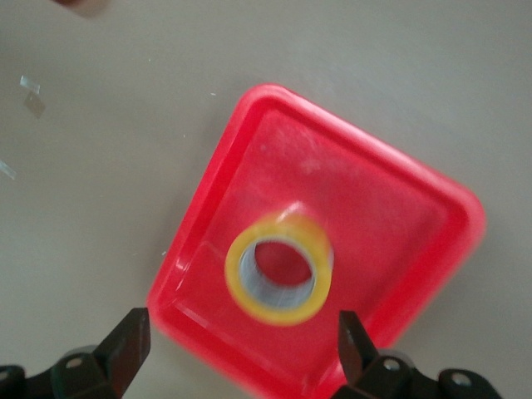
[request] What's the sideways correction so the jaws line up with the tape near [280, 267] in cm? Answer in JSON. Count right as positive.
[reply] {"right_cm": 2.8}
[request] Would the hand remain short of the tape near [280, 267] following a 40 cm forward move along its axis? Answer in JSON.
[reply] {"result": false}
